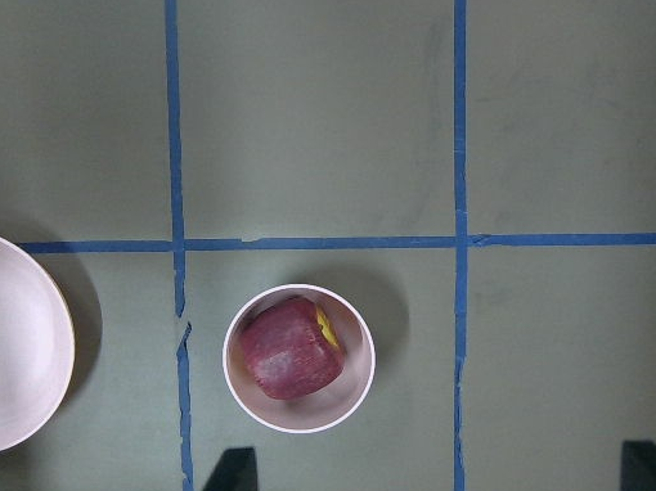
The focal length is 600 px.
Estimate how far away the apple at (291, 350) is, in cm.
49.9
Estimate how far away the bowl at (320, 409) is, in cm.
50.3
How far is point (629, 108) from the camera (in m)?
0.499
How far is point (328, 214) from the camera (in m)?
0.515
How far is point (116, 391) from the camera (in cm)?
53.4
